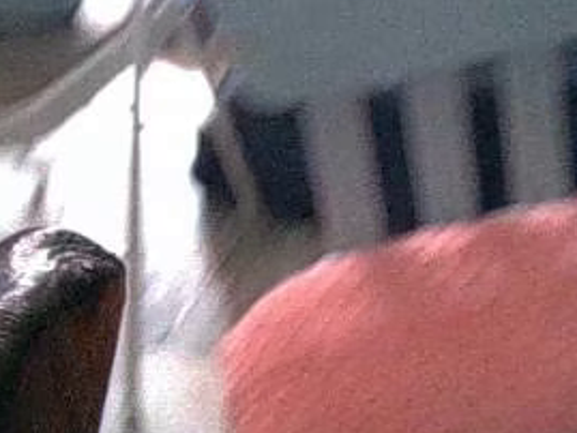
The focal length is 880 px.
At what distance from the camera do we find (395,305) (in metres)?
0.64

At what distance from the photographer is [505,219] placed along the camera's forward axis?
28.42 inches

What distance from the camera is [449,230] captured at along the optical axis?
0.72 meters

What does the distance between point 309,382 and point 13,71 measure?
0.53 metres

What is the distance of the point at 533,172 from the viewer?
79.4 centimetres

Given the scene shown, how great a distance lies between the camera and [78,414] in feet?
0.29

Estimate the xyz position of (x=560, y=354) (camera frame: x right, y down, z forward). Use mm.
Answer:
(186, 95, 585)

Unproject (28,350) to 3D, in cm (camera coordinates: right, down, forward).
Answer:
(-2.2, 1.2, 7.7)

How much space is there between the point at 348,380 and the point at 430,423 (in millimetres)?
65

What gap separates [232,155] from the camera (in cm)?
130.3

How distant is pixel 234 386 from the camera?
24.77 inches

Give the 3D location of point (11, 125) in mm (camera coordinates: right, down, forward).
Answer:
(-265, -87, 863)

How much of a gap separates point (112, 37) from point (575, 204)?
534mm

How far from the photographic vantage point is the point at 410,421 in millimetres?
563

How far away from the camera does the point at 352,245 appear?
0.77 metres
